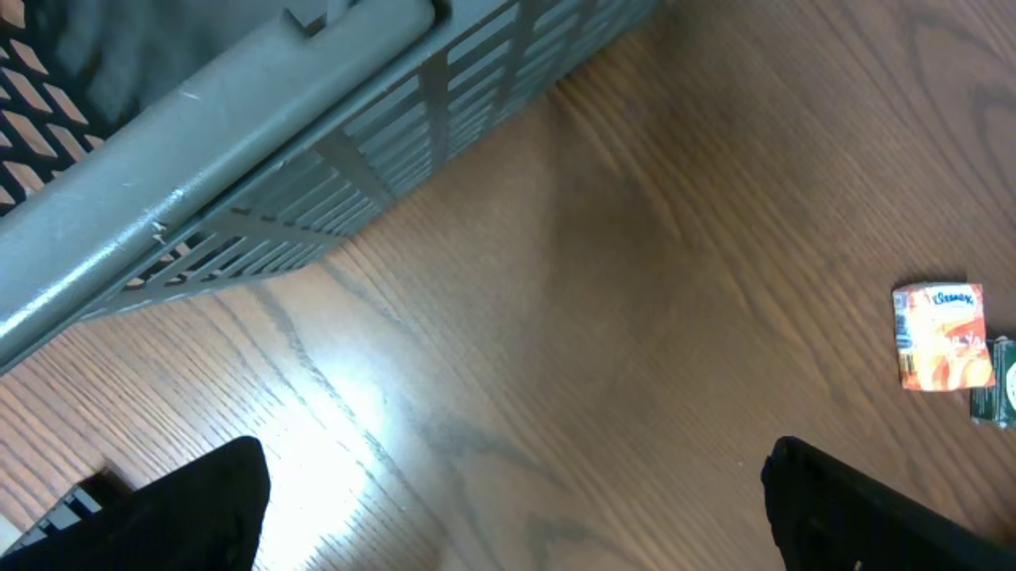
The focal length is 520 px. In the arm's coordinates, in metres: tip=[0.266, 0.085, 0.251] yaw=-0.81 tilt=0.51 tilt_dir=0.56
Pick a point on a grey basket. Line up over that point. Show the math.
Grey basket: pixel (297, 135)
Spot straight below the gripper: (467, 352)
Gap right in the picture ≈ -0.048 m
Gap up in the picture ≈ 0.071 m
Picture right, in the arm's axes = (cos(yaw), sin(yaw)) = (cos(-0.81), sin(-0.81)) = (0.689, -0.724)
Picture up, in the arm's axes = (-sin(yaw), cos(yaw)) = (0.724, 0.689)
Move = gap right × picture right + gap up × picture up = -0.048 × (0.689, -0.724) + 0.071 × (0.724, 0.689) = (0.018, 0.084) m
New position = tip + move = (0.266, 0.085) + (0.018, 0.084) = (0.284, 0.169) m
Length of the move = √(0.018² + 0.084²) = 0.086 m
Lined up before the move (within 0.02 m)? 0.086 ≥ 0.02, so no
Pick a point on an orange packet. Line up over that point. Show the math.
Orange packet: pixel (940, 308)
Spot straight below the gripper: (467, 352)
Gap right in the picture ≈ 0.326 m
Gap up in the picture ≈ 0.033 m
Picture right, in the arm's axes = (cos(yaw), sin(yaw)) = (cos(-0.81), sin(-0.81)) = (0.689, -0.724)
Picture up, in the arm's axes = (-sin(yaw), cos(yaw)) = (0.724, 0.689)
Move = gap right × picture right + gap up × picture up = 0.326 × (0.689, -0.724) + 0.033 × (0.724, 0.689) = (0.249, -0.213) m
New position = tip + move = (0.266, 0.085) + (0.249, -0.213) = (0.515, -0.128) m
Length of the move = √(0.249² + (-0.213)²) = 0.328 m
Lined up before the move (within 0.02 m)? 0.328 ≥ 0.02, so no
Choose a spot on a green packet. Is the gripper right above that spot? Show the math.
Green packet: pixel (992, 402)
Spot straight below the gripper: (467, 352)
Gap right in the picture ≈ 0.379 m
Gap up in the picture ≈ -0.034 m
Picture right, in the arm's axes = (cos(yaw), sin(yaw)) = (cos(-0.81), sin(-0.81)) = (0.689, -0.724)
Picture up, in the arm's axes = (-sin(yaw), cos(yaw)) = (0.724, 0.689)
Move = gap right × picture right + gap up × picture up = 0.379 × (0.689, -0.724) + (-0.034) × (0.724, 0.689) = (0.237, -0.298) m
New position = tip + move = (0.266, 0.085) + (0.237, -0.298) = (0.503, -0.213) m
Length of the move = √(0.237² + (-0.298)²) = 0.381 m
Lined up (within 0.02 m)? 0.381 ≥ 0.02, so no
